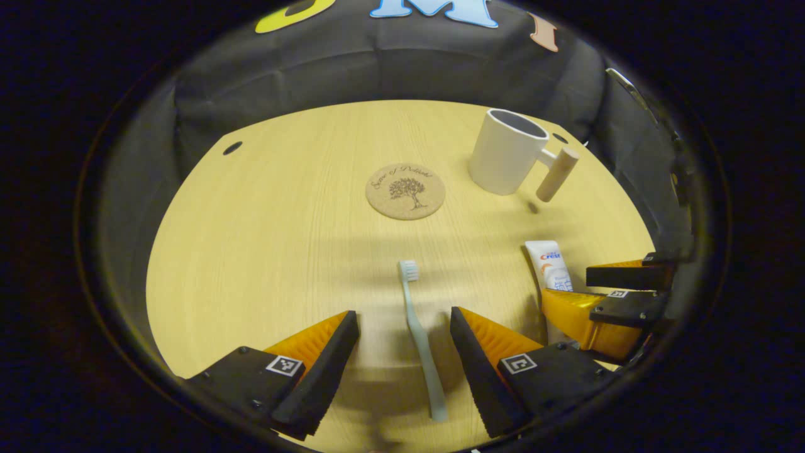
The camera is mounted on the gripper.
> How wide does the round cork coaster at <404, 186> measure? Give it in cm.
8.0 cm.
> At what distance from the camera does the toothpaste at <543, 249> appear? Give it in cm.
15.5 cm.
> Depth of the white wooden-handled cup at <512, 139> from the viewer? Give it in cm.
14.3 cm.
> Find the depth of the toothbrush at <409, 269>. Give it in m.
0.155 m.
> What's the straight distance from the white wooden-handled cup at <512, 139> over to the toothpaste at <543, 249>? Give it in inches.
4.7 in.
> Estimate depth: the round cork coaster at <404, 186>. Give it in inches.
7.8 in.
